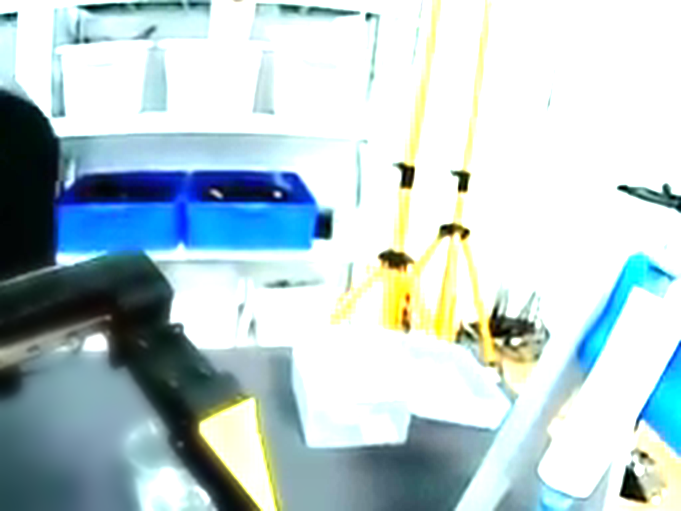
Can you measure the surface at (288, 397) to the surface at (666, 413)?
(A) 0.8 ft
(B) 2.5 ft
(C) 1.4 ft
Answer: (C)
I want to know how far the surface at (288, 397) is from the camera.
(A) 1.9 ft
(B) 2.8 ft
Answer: (A)
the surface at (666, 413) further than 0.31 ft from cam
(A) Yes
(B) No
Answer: (A)
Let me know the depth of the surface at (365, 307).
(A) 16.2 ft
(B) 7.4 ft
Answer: (B)
